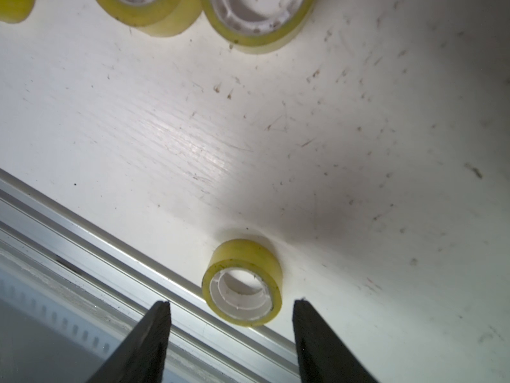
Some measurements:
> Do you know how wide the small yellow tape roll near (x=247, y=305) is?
~0.044m
